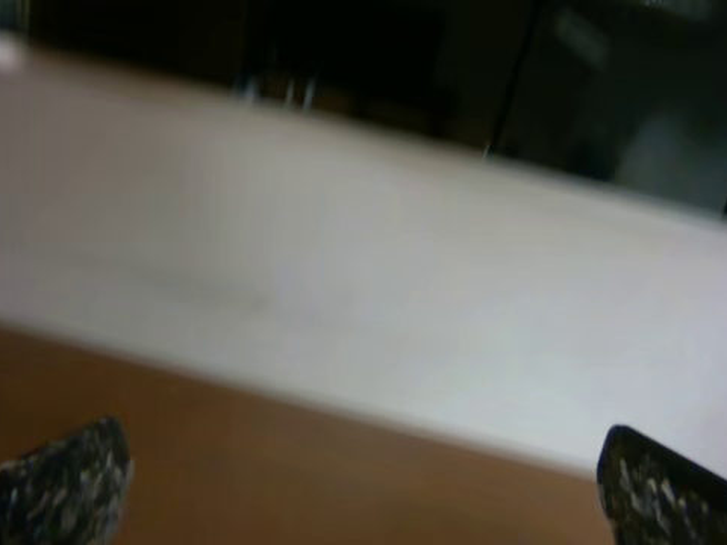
If I'm looking through this camera, how far away is the spot at (x=76, y=289)? around 71.0 cm
How far off is the spot at (x=320, y=267) from whoever took this picture? around 67.3 cm
Compare the spot at (x=464, y=429) with the spot at (x=96, y=392): which one is closer to the camera? the spot at (x=96, y=392)
Where along the depth axis is the spot at (x=441, y=288), counting from the camera? around 66.8 cm
